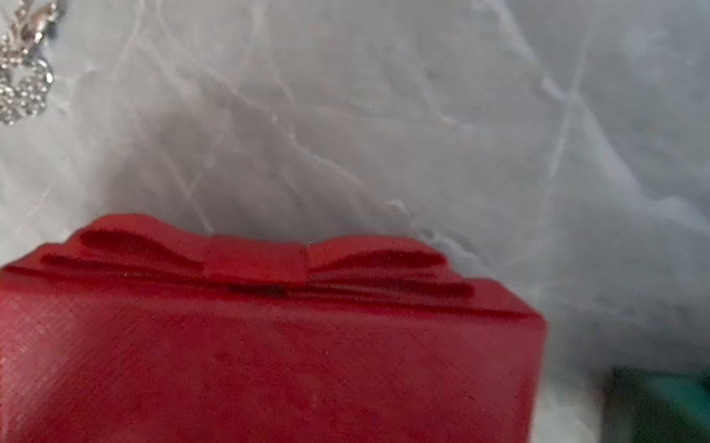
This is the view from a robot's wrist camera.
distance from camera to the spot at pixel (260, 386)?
About 84 mm.

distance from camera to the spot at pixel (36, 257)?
About 81 mm.

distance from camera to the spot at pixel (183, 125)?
About 111 mm.

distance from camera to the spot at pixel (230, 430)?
About 85 mm.

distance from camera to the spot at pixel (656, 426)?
About 114 mm.

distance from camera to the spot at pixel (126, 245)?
About 84 mm.

